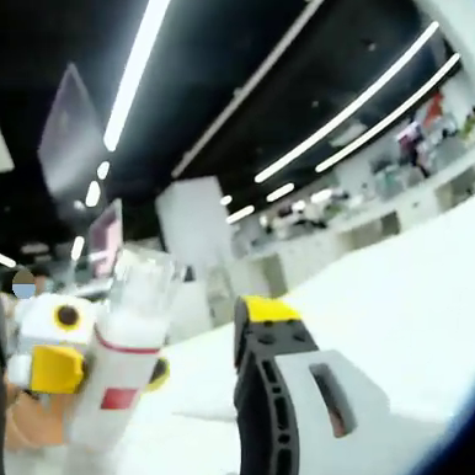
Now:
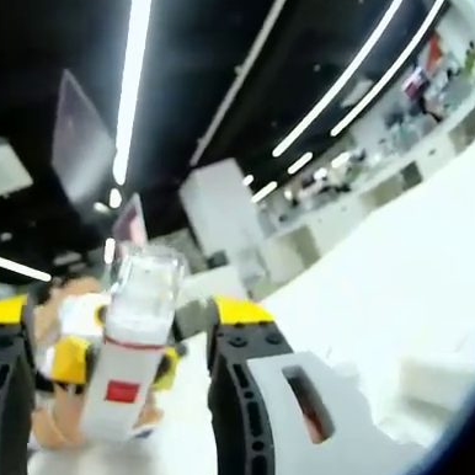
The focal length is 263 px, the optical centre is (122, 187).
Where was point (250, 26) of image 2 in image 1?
[257, 52]
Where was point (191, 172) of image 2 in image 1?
[171, 184]
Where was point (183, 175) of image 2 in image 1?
[163, 185]
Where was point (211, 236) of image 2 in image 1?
[181, 250]
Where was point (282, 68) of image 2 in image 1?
[280, 98]
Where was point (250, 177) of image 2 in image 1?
[228, 198]
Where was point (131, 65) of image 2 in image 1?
[132, 69]
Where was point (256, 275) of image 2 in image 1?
[221, 295]
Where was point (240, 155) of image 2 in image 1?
[222, 175]
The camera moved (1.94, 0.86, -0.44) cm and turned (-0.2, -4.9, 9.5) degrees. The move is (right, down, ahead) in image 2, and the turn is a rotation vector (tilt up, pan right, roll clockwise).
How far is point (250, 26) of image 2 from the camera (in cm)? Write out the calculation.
Match in image 1: (257, 52)
Lens distortion: too large to triangulate
Depth ≈ 229.6 cm
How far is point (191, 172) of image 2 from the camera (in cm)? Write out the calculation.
Match in image 1: (171, 184)
Lens distortion: small
Corrected for the turn = (171, 184) rotated by (0.2, 4.9, -9.5) degrees = (193, 173)
Shift in x = 193 - 191 = 2 px, too small to triangulate
Depth ≈ 469.0 cm
